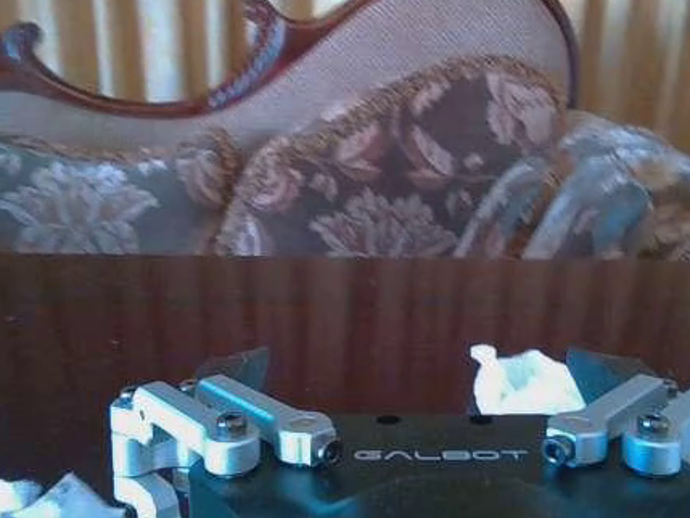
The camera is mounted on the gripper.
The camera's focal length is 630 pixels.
camera range to the surface at (28, 232): 1.36 m.
the surface at (111, 32) depth: 2.01 m.
line length the surface at (332, 66) to the surface at (28, 232): 0.77 m.
the surface at (373, 224) depth: 1.34 m.
lens-to-surface at (288, 23) distance: 1.53 m.
viewer distance to the surface at (332, 66): 1.51 m.
sensor-to-surface at (573, 116) distance: 1.47 m.
